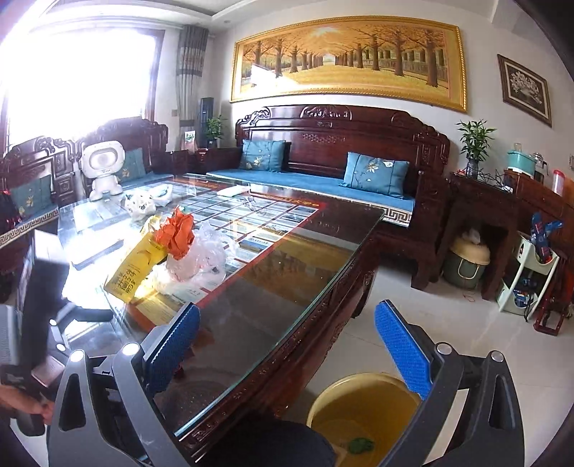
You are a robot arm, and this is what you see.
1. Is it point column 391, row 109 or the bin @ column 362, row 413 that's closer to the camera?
the bin @ column 362, row 413
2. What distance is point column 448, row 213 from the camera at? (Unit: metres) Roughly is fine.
1.1 metres
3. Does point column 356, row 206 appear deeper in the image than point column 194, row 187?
no
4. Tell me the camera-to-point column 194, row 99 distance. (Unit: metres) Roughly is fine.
2.2 metres
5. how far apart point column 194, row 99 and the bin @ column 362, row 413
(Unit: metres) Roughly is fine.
3.2 metres
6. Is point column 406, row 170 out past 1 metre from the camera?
yes
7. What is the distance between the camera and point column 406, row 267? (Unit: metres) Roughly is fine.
1.4 metres
